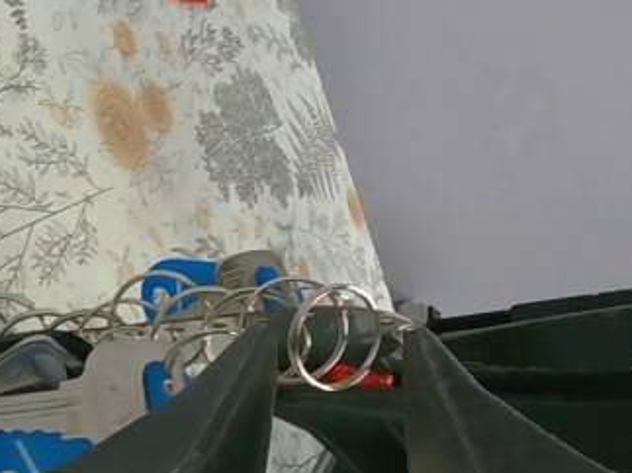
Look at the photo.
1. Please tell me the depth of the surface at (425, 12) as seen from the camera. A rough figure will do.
approx. 29in
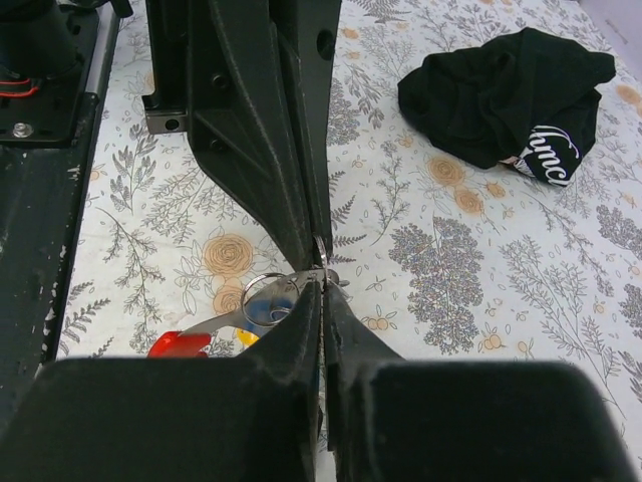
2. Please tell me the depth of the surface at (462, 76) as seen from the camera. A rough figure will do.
approx. 17in
